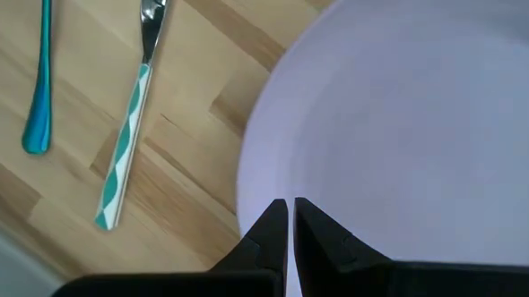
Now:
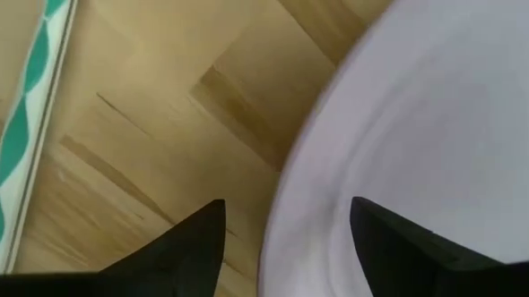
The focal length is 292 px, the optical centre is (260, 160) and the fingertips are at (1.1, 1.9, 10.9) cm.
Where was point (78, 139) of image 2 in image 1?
[151, 138]
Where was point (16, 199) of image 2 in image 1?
[123, 173]
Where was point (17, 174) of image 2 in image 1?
[123, 159]
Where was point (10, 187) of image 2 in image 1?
[120, 166]
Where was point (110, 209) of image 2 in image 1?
[168, 180]
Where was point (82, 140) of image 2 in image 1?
[153, 138]
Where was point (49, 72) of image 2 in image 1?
[140, 103]
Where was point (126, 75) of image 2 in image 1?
[175, 104]
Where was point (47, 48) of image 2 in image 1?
[139, 91]
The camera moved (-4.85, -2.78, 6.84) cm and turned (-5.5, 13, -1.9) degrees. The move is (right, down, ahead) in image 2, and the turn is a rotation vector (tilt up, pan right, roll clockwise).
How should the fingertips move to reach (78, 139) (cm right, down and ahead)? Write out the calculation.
Same point in image 1: (151, 138)
Lens distortion: small
Corrected for the turn = (151, 138) rotated by (5.5, -13, 1.9) degrees = (66, 100)
Parallax in y = 100 − 139 = -39 px
Pixels from centre = 100 − 160 = -60 px
Depth = (focal length × move down − pixels from centre × move ahead) / parallax = (292 × (-2.78) − (-60) × 6.84) / (-39) = (-811.76 − (-410.4)) / (-39) = -401.36 / (-39) = 10.3 cm
Right of the camera = (x − centre x) × depth / focal length = (78 − 260) × 10.3 / 292 = -6.4 cm
Down from the camera = (y − centre y) × depth / focal length = (139 − 160) × 10.3 / 292 = -0.7 cm
From the fingertips = (right, down, depth) − fingertips = (-6.4, -0.7, 10.3) − (1.1, 1.9, 10.9) = (-7.5, -2.6, -0.6) cm
Between the fingers? no
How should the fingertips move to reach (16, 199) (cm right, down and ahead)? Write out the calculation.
Same point in image 1: (123, 173)
Lens distortion: small
Corrected for the turn = (123, 173) rotated by (5.5, -13, 1.9) degrees = (31, 138)
Parallax in y = 138 − 199 = -61 px
Pixels from centre = 138 − 160 = -22 px
Depth = (focal length × move down − pixels from centre × move ahead) / parallax = (292 × (-2.78) − (-22) × 6.84) / (-61) = (-811.76 − (-150.48)) / (-61) = -661.28 / (-61) = 10.8 cm
Right of the camera = (x − centre x) × depth / focal length = (16 − 260) × 10.8 / 292 = -9.0 cm
Down from the camera = (y − centre y) × depth / focal length = (199 − 160) × 10.8 / 292 = 1.4 cm
From the fingertips = (right, down, depth) − fingertips = (-9.0, 1.4, 10.8) − (1.1, 1.9, 10.9) = (-10.1, -0.5, -0.1) cm
Between the fingers? no
